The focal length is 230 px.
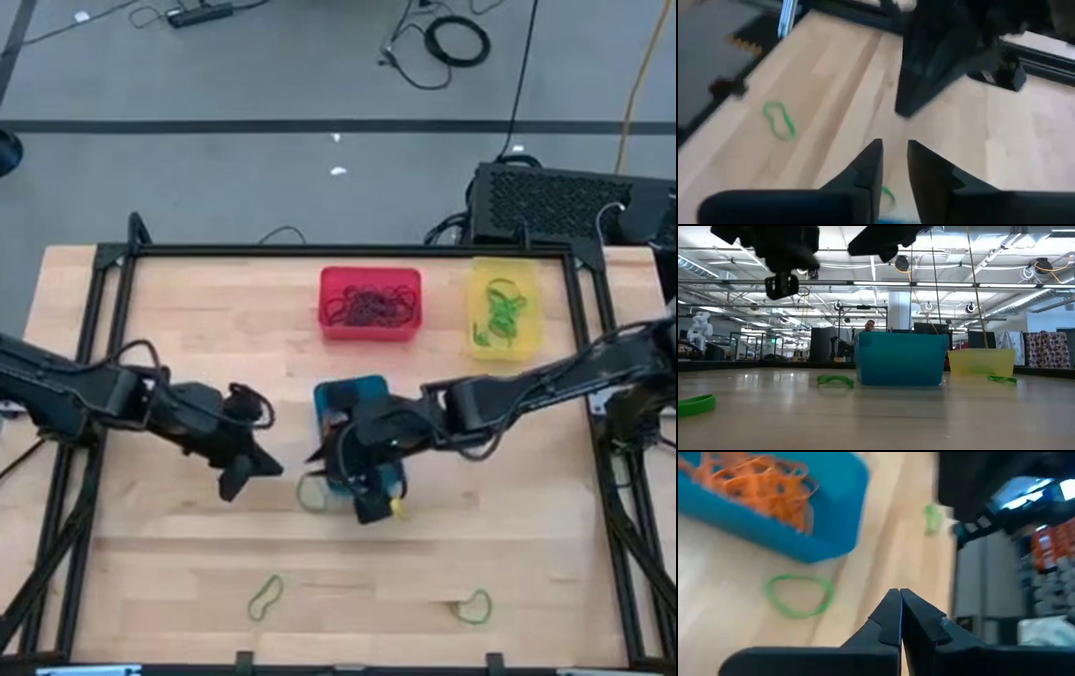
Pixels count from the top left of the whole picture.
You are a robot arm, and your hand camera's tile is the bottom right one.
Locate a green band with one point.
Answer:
(798, 595)

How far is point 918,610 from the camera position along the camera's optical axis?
79mm

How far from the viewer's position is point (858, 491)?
0.853 feet

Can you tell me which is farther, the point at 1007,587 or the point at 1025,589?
the point at 1025,589

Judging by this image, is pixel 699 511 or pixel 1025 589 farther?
pixel 1025 589

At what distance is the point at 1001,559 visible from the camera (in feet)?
9.565

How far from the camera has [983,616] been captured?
218.7 cm

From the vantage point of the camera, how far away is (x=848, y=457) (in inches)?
10.16

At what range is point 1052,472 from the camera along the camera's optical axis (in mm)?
162

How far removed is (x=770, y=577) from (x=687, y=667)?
0.304 feet

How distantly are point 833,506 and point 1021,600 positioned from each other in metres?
3.422

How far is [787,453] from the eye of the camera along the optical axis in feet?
0.837

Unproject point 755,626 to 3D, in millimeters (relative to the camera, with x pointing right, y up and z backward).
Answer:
(-110, -56, -204)

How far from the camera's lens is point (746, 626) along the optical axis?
19.9 centimetres

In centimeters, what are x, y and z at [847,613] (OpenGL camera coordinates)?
(-3.4, -5.8, -27.0)

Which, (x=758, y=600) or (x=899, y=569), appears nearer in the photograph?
(x=758, y=600)

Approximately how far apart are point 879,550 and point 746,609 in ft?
0.616

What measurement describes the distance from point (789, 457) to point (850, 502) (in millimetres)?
88
